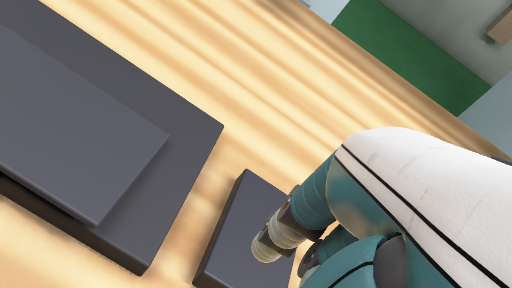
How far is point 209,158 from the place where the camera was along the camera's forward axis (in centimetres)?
40.2

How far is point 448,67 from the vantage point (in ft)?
11.81

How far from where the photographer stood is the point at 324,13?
1.81 metres

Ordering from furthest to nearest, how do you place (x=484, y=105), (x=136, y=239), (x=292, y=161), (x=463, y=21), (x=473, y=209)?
(x=463, y=21), (x=484, y=105), (x=292, y=161), (x=136, y=239), (x=473, y=209)

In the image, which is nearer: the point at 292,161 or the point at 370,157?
the point at 370,157

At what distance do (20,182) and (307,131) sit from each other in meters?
0.30

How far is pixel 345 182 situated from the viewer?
0.12m

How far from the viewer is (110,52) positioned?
39.6 cm

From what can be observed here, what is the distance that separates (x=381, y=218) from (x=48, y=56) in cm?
31.9

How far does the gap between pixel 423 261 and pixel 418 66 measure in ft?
11.09

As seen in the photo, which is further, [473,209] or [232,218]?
[232,218]

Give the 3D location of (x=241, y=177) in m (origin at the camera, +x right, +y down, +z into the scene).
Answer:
(-0.011, 0.026, 0.383)

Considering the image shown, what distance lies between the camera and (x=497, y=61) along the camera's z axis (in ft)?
12.42

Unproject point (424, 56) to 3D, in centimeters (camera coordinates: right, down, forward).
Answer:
(118.6, -61.6, 345.7)

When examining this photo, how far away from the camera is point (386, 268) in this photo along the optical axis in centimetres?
8.6

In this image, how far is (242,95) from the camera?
488 millimetres

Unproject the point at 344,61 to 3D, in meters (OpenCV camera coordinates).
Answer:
(0.123, -0.114, 0.681)

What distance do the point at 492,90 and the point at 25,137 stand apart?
2.31 m

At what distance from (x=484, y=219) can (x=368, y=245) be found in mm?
25

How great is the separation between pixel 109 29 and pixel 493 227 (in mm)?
422

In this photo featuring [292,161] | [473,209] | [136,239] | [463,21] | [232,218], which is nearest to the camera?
[473,209]

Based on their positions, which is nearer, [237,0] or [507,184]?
[507,184]

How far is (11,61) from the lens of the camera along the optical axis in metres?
0.33
